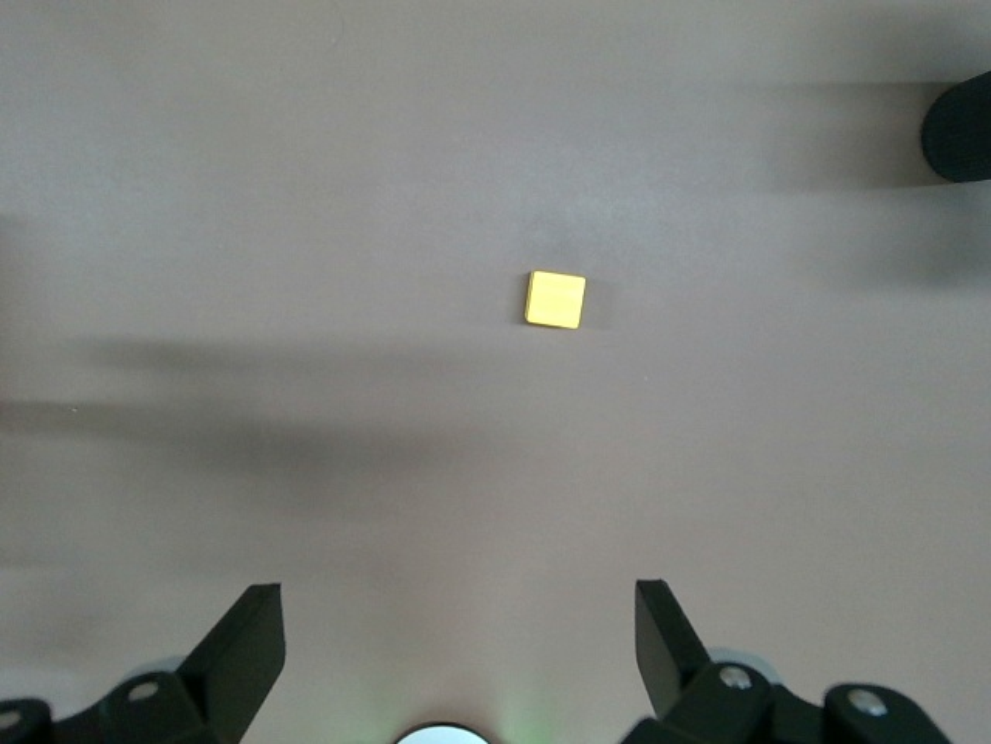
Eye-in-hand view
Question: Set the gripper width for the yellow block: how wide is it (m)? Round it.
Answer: 0.05 m

